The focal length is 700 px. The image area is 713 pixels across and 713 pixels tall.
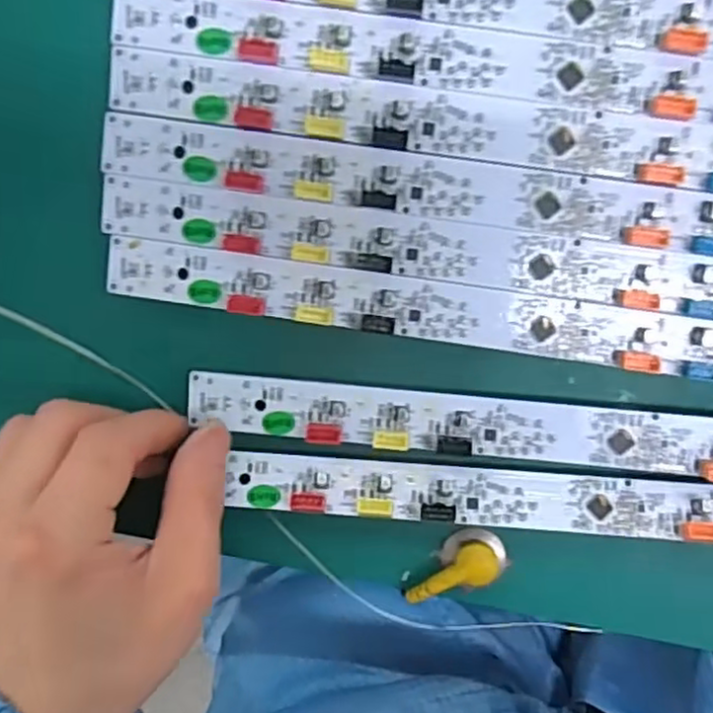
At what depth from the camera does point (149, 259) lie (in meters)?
0.259

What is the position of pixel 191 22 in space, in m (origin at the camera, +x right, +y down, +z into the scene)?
(-0.058, -0.115, 0.251)

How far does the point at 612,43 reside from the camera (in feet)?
0.800

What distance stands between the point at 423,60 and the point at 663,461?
0.165 meters

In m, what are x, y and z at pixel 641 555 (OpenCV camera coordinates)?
(0.131, 0.092, 0.314)

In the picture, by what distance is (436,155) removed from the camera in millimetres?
251

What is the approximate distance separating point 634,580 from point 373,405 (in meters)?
0.158

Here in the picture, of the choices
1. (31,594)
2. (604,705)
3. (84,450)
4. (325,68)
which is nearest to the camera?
(31,594)

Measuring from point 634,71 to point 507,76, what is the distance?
0.043 metres

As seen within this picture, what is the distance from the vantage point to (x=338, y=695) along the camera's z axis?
0.381 metres

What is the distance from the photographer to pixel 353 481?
260 mm

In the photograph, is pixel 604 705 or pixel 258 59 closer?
pixel 258 59

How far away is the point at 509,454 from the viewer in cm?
25.4

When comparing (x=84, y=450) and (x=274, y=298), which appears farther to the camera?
(x=274, y=298)

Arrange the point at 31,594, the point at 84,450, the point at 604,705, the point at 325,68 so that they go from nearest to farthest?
the point at 31,594, the point at 84,450, the point at 325,68, the point at 604,705

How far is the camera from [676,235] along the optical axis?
0.817 feet

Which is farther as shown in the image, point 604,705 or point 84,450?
point 604,705

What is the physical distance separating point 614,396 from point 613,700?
0.707ft

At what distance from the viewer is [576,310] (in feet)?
0.825

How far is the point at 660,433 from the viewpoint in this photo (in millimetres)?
247

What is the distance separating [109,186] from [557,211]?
0.161m

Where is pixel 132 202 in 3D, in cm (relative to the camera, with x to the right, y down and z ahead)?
(-8.1, -5.5, 25.8)

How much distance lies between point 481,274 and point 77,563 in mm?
165
